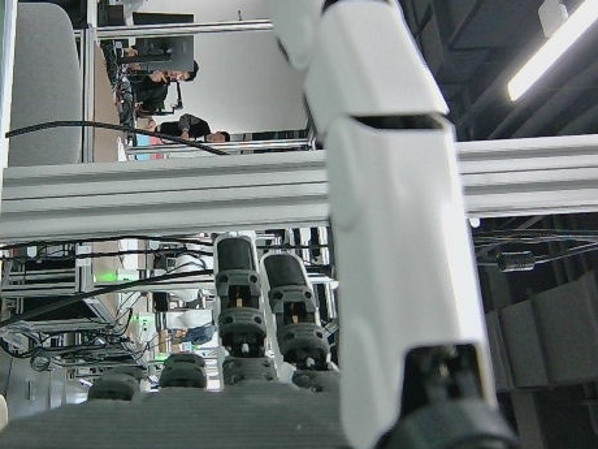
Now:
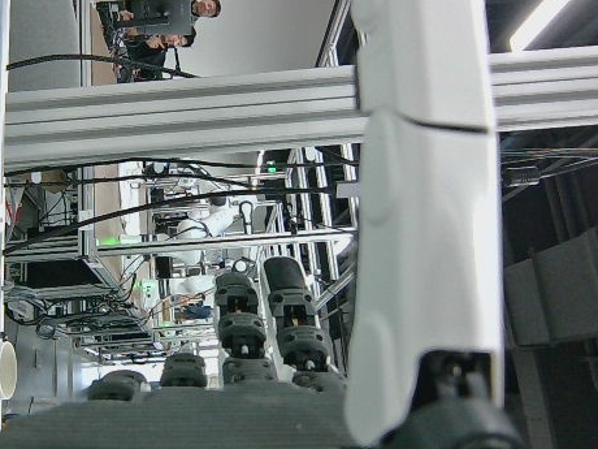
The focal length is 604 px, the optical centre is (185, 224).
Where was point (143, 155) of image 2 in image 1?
[141, 233]
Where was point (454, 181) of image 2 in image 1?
moved
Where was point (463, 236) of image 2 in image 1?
moved
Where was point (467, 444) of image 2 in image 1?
on the gripper
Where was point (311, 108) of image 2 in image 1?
[307, 191]
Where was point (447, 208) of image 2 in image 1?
moved
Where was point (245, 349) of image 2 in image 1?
on the gripper
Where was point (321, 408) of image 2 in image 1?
on the gripper
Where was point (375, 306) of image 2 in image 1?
on the gripper
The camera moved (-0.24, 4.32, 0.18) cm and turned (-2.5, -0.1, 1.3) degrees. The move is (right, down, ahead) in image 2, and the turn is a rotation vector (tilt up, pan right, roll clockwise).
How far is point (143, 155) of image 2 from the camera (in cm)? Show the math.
In image 1: (141, 233)
Lens distortion: small
Without the rotation = (141, 233) rotated by (2.5, 0.1, -1.3) degrees = (142, 208)
Parallax in y = 208 − 155 = 53 px
Pixels from centre = 208 − 224 = -16 px
Depth = (focal length × move down − pixels from centre × move ahead) ÷ parallax = (604 × 4.32 − (-16) × 0.18) ÷ 53 = (2609.28 − (-2.88)) ÷ 53 = 2612.16 ÷ 53 = 49.3 cm
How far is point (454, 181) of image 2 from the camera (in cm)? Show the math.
In image 1: it moved, so can't triangulate
Estimated depth ≈ 7.2 cm
